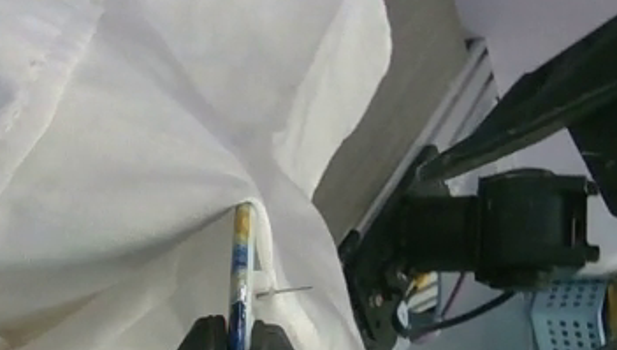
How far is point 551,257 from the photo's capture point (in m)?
0.544

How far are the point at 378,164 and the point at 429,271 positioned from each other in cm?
9.7

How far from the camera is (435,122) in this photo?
0.738m

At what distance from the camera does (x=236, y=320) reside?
129 millimetres

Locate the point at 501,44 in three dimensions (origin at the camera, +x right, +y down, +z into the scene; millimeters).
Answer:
(209, -140, 862)

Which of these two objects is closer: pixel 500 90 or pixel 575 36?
pixel 575 36

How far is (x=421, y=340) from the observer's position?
672mm

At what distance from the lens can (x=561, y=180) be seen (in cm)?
55.8

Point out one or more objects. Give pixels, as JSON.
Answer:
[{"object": "brooch", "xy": [239, 285]}]

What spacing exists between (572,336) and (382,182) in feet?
1.407

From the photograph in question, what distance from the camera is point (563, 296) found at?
935 millimetres

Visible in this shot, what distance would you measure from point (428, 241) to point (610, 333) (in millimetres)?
409

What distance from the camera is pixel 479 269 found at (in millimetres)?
582

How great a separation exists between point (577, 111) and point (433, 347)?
1.654ft

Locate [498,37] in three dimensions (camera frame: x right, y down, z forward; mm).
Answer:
(204, -147, 858)

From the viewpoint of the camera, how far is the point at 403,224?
2.050 ft
